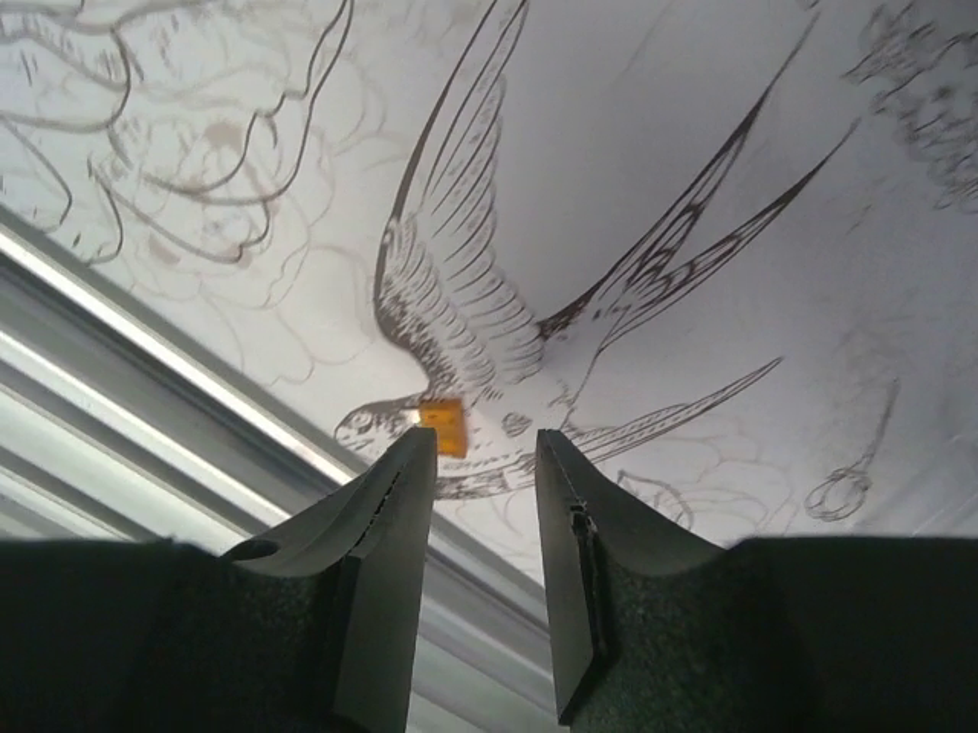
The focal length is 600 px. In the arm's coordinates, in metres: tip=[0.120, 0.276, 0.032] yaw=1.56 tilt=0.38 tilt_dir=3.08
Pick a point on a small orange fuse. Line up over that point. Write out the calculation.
Small orange fuse: pixel (443, 416)
Spot straight below the gripper: (472, 389)
Offset right in the picture ≈ -0.009 m
Offset up in the picture ≈ -0.010 m
Picture right, in the arm's axes = (cos(yaw), sin(yaw)) = (cos(1.56), sin(1.56)) = (0.011, 1.000)
Picture up, in the arm's axes = (-sin(yaw), cos(yaw)) = (-1.000, 0.011)
Move = offset right * picture right + offset up * picture up = -0.009 * (0.011, 1.000) + (-0.010) * (-1.000, 0.011) = (0.010, -0.009) m
Target = tip + move = (0.120, 0.276) + (0.010, -0.009) = (0.130, 0.267) m
Length of the move = sqrt(0.010^2 + (-0.009)^2) = 0.013 m
Already lined up (within 0.02 m)? 0.013 < 0.02, so yes
